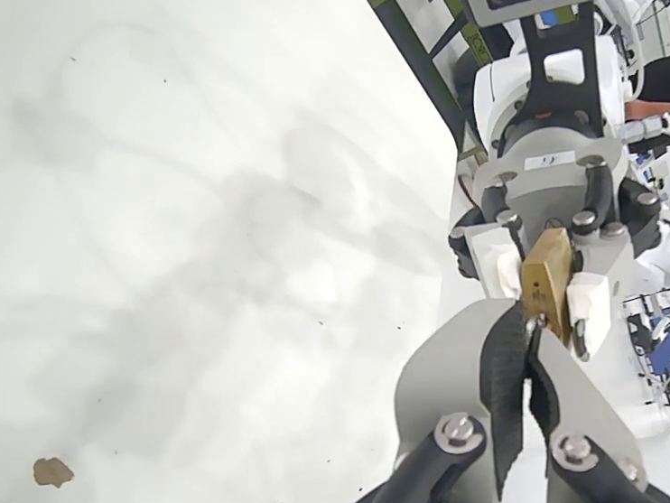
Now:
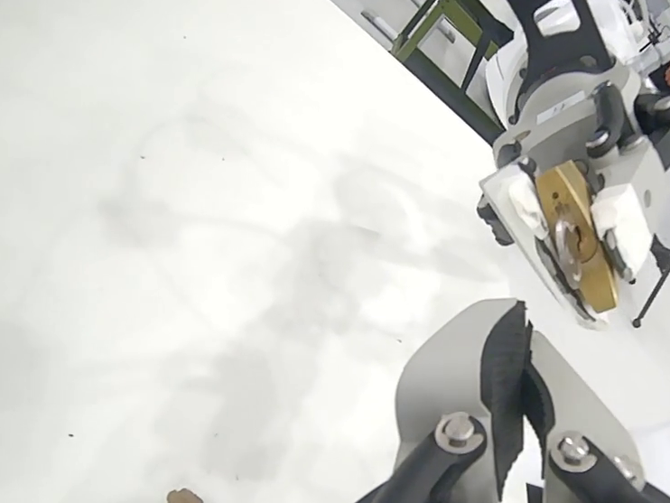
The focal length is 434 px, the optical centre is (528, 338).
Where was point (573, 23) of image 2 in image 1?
[578, 77]
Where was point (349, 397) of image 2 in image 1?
[256, 377]
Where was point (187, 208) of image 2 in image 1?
[112, 130]
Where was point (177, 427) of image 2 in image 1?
[58, 386]
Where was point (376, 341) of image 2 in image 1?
[296, 320]
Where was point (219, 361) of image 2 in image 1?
[118, 316]
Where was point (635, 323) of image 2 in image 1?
hidden
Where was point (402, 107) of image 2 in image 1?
[371, 69]
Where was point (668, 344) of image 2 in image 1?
hidden
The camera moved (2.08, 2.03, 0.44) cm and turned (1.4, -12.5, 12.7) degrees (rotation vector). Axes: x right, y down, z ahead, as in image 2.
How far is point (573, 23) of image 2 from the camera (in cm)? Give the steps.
Match in image 1: (578, 77)
Lens distortion: too large to triangulate
Depth ≈ 21.3 cm
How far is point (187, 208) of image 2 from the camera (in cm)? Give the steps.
Match in image 1: (112, 130)
Lens distortion: too large to triangulate
Depth ≈ 25.3 cm
